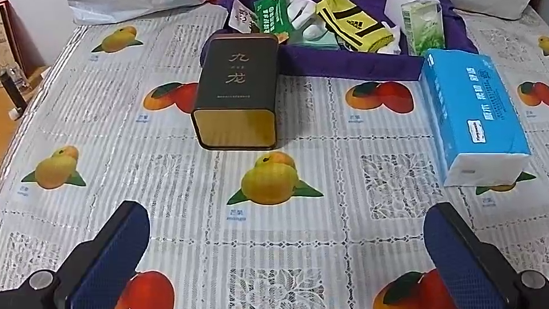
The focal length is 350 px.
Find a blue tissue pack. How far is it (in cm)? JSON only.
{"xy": [474, 110], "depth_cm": 31.8}
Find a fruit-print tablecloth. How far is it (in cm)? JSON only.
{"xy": [292, 214], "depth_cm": 31.0}
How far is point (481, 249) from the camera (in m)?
0.08
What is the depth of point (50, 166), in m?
0.34
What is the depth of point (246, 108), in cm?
32.1
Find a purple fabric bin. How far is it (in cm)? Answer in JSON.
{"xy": [322, 66], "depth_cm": 42.8}
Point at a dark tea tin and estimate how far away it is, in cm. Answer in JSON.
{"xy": [238, 89], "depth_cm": 33.5}
